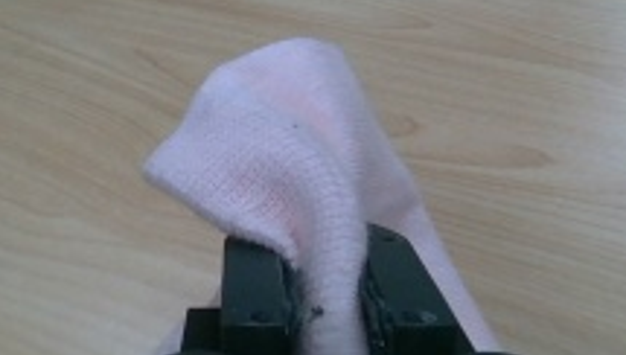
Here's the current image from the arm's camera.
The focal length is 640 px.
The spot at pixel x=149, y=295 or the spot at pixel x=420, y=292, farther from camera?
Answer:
the spot at pixel x=149, y=295
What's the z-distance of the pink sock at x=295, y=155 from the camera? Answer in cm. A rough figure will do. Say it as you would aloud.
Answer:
nine centimetres
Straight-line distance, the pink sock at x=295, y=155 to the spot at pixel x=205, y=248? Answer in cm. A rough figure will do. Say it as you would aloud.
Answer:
fourteen centimetres
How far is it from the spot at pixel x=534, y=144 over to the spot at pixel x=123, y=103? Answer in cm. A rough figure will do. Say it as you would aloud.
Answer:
seventeen centimetres
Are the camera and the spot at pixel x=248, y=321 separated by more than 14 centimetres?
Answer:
no
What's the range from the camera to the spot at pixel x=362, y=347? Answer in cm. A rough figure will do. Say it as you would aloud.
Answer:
eight centimetres
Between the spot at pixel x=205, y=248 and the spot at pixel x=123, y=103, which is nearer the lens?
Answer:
the spot at pixel x=205, y=248
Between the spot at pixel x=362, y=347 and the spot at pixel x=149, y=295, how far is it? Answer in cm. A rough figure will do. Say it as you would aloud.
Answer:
fourteen centimetres
